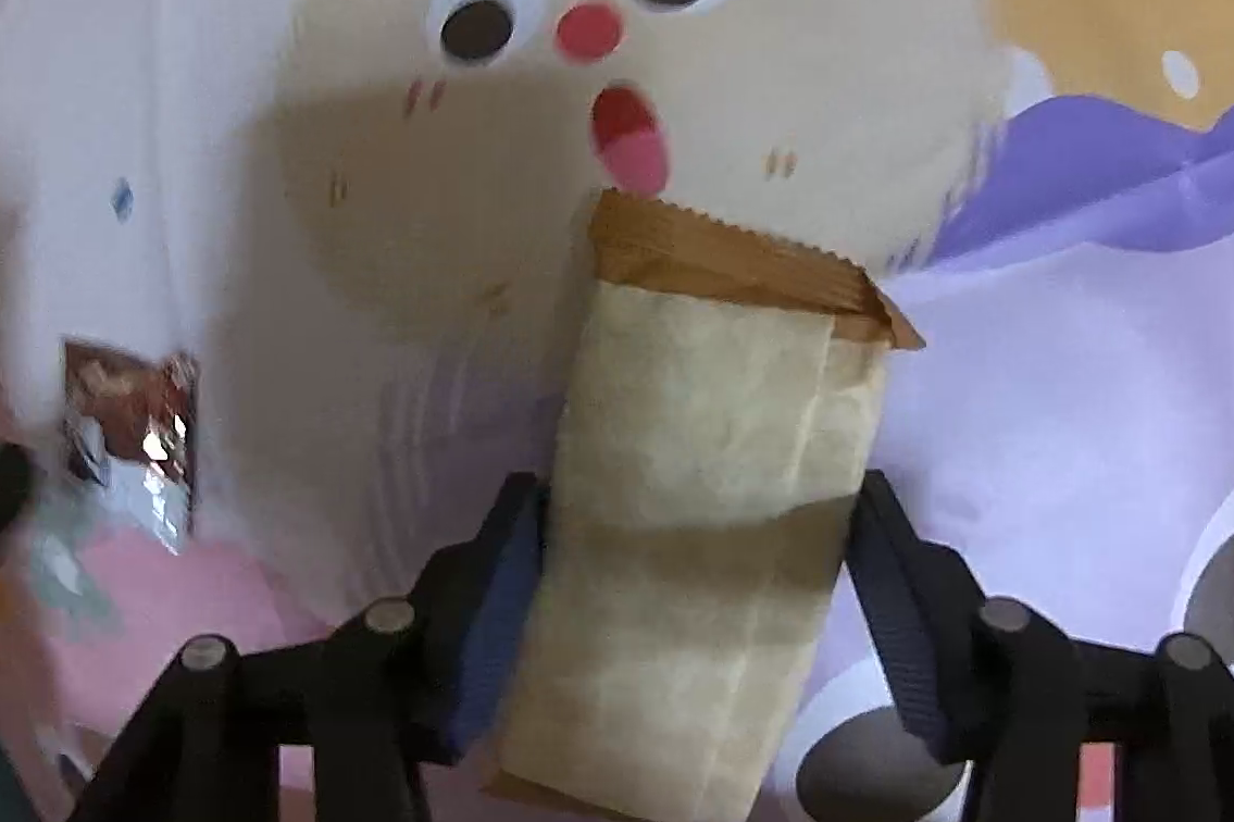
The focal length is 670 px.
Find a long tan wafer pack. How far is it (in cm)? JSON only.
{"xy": [724, 396], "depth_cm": 10.6}
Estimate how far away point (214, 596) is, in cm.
13.9
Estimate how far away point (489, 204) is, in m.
0.135
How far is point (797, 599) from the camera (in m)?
0.107
